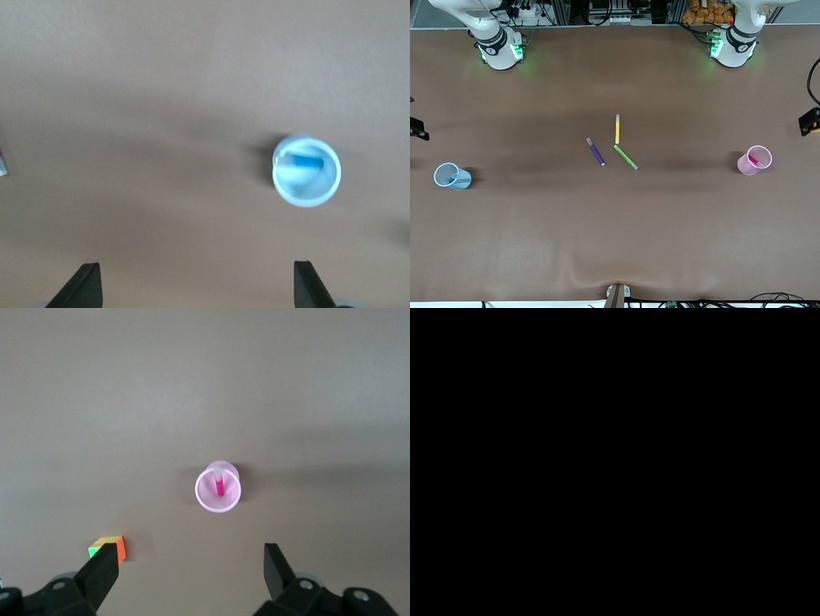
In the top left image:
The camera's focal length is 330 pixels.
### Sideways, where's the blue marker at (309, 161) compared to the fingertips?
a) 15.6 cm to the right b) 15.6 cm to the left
a)

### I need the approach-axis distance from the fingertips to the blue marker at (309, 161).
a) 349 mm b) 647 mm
a)

